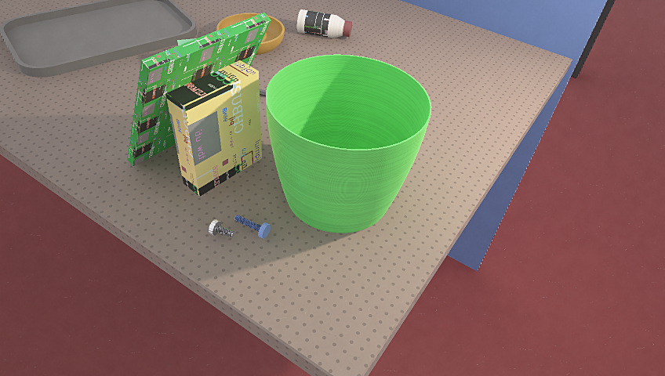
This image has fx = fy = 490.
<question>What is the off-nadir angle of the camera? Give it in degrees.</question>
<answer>46</answer>
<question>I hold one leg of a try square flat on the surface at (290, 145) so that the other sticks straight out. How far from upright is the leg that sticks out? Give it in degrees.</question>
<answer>87</answer>
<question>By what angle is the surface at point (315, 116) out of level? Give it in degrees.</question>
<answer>81</answer>
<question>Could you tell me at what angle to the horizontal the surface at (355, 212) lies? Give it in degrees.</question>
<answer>79</answer>
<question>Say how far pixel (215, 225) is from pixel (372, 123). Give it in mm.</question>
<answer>253</answer>
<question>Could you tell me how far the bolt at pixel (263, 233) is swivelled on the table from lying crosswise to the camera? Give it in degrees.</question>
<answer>27</answer>
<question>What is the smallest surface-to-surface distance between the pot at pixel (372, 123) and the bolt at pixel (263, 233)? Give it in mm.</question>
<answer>38</answer>
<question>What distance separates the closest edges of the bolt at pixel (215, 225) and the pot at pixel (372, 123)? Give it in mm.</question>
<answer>78</answer>
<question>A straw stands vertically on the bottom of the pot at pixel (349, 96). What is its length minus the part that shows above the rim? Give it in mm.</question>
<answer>155</answer>
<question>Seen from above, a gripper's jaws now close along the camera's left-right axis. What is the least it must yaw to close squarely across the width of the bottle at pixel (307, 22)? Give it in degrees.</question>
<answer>82</answer>
